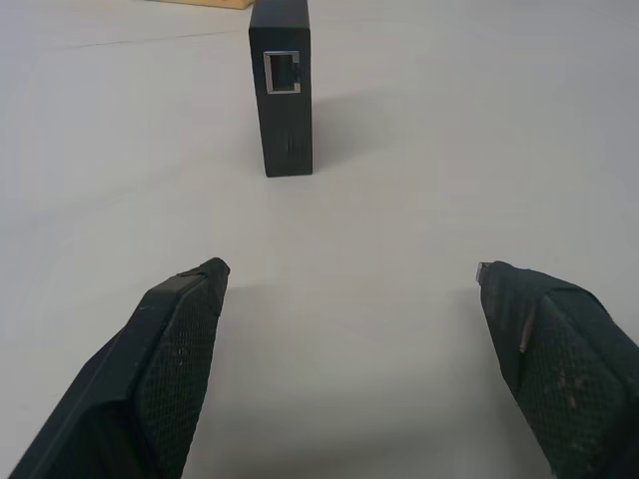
Distance of the spot at x=290, y=188 from the lens in meters? Format: JSON
=> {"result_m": 0.154}
Next, the distance between the spot at x=536, y=309 and the spot at x=589, y=351. Measure in meters. Format: JSON
=> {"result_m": 0.013}
For my depth test, please say which of the spot at x=536, y=309 and the spot at x=283, y=274 is the farther object. Format: JSON
=> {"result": "spot at x=283, y=274"}
Compute the depth of the spot at x=521, y=280 in camera coordinates. Measure in meters. Format: JSON
=> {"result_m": 0.079}
